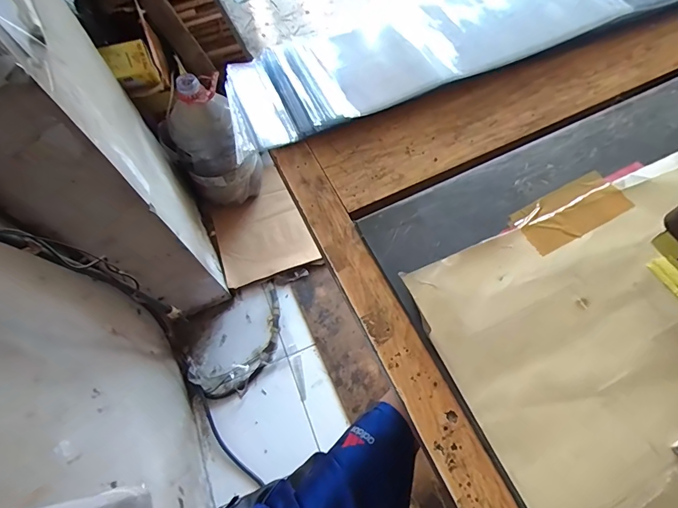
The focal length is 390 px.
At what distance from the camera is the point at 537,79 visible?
418mm

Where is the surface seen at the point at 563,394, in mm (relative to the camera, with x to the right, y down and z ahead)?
(159, 99, 272)

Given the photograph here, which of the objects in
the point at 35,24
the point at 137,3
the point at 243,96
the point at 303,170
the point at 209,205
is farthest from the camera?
the point at 209,205

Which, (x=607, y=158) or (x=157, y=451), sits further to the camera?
(x=157, y=451)

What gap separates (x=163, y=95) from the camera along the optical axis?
3.883ft

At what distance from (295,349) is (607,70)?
39.35 inches

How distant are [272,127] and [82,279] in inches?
23.96

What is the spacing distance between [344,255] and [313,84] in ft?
0.587

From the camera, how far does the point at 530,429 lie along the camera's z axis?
0.264 meters

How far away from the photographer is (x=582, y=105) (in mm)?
397

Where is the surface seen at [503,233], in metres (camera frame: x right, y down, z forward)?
(0.139, -0.017, 0.328)

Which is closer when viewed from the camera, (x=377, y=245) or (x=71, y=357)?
(x=377, y=245)

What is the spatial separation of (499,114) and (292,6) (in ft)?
1.036

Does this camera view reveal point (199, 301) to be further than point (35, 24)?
Yes

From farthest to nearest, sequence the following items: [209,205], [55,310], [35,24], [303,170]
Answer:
1. [209,205]
2. [55,310]
3. [35,24]
4. [303,170]

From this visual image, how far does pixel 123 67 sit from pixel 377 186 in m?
0.939

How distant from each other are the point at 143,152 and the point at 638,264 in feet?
3.208

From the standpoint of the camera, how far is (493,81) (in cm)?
42.1

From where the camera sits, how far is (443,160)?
378mm

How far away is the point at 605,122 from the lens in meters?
0.380

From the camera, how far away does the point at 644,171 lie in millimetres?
348

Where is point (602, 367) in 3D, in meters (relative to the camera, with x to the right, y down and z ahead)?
(0.191, 0.082, 0.278)

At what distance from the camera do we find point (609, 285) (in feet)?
0.996
